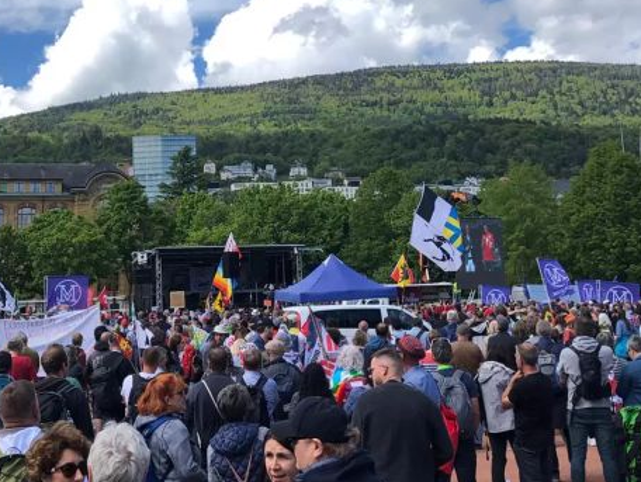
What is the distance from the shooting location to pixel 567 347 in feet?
36.5

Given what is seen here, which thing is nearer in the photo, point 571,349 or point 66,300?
point 571,349

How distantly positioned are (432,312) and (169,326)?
25.5 ft

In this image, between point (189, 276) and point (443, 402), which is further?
point (189, 276)

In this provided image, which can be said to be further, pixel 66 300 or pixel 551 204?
pixel 551 204

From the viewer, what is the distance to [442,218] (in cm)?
1903

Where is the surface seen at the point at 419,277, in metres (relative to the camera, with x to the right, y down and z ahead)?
(7.01, 2.55, 67.64)

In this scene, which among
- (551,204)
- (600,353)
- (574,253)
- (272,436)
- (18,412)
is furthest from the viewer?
(551,204)

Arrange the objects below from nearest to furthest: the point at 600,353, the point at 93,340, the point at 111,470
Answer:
the point at 111,470 → the point at 600,353 → the point at 93,340

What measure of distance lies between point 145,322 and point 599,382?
2245 centimetres

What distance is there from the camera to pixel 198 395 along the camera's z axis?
26.7 feet

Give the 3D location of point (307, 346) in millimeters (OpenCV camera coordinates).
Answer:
(-253, 1815, 16301)

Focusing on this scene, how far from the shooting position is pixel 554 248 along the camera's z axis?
54481mm

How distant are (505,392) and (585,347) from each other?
3.57 ft

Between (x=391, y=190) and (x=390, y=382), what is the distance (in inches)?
2684

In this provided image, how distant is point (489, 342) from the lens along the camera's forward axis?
11446 mm

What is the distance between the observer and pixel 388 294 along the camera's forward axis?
25.9 meters

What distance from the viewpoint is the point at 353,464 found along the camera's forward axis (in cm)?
373

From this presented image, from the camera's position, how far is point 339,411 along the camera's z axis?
4.06m

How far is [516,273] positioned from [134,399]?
5890 centimetres

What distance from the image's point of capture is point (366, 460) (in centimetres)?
376

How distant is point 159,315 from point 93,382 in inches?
943

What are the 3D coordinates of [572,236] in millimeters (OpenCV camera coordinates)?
(13750, -318, 52318)
